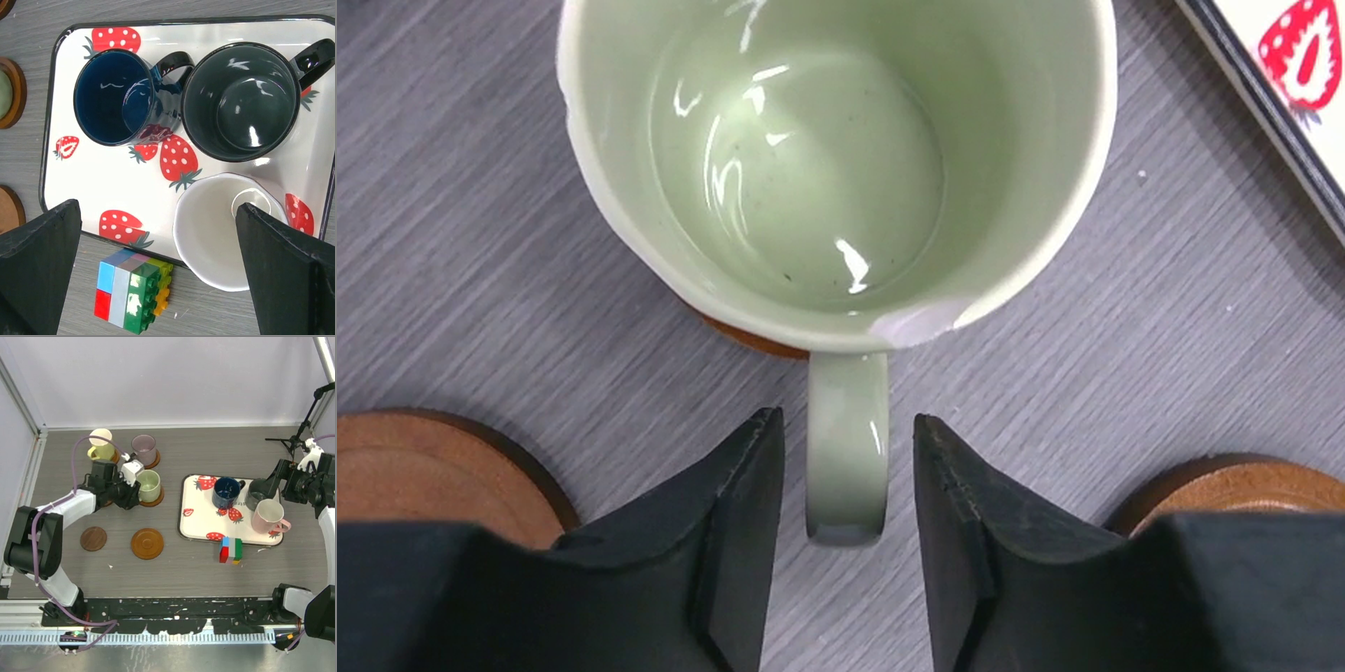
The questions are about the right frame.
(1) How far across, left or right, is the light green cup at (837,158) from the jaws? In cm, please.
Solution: 0.3 centimeters to the left.
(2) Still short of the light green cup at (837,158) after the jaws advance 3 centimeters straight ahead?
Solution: Yes.
